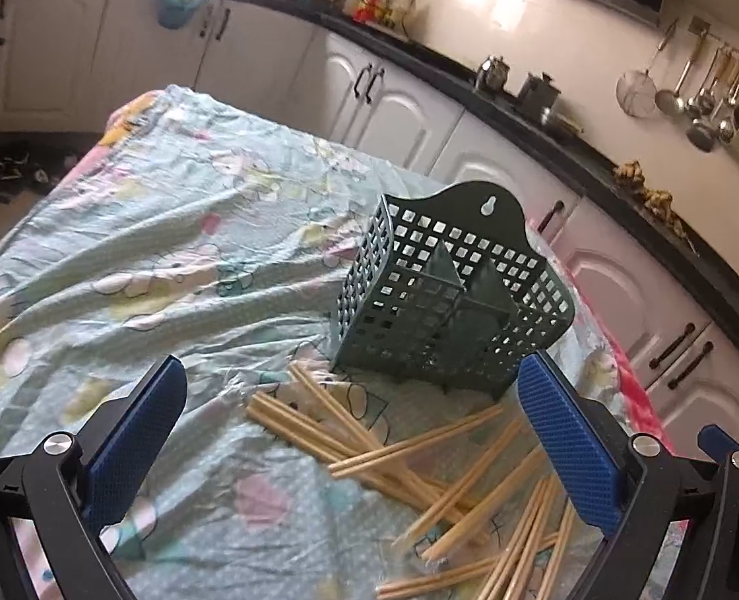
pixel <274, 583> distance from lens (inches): 7.0
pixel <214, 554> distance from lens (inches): 7.0
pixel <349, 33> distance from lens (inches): 47.4
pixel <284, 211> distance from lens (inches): 17.6
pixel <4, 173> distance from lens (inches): 35.0
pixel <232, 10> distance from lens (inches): 43.2
